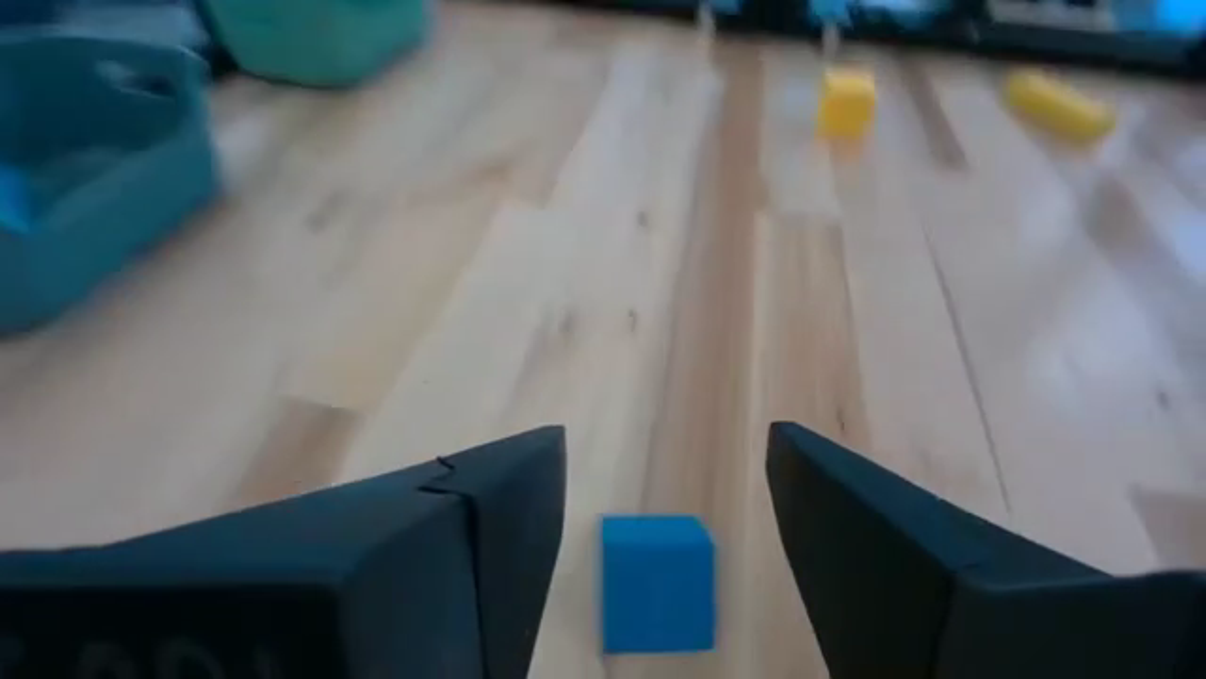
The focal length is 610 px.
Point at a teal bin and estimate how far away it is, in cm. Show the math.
Location: (321, 44)
Edge pixels: (223, 43), (419, 43)
Span in pixels = 419 - 223 = 196 px
Real span ≈ 13.1 cm
Distance from the camera = focal length · real span / span in pixels = 610 · 13.1 / 196 = 40.8 cm
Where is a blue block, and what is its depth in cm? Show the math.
Location: (660, 553)
Edge pixels: (602, 583), (713, 583)
Span in pixels = 713 - 602 = 111 px
Real span ≈ 3.0 cm
Distance from the camera = focal length · real span / span in pixels = 610 · 3.0 / 111 = 16.5 cm
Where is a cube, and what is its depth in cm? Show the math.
Location: (848, 83)
Edge pixels: (844, 136), (849, 68)
Span in pixels = √((849 - 844)² + (136 - 68)²) = 68 px
Real span ≈ 4.4 cm
Distance from the camera = focal length · real span / span in pixels = 610 · 4.4 / 68 = 39.5 cm
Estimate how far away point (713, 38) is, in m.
0.526
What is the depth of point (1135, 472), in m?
0.216
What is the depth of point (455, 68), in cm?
45.0
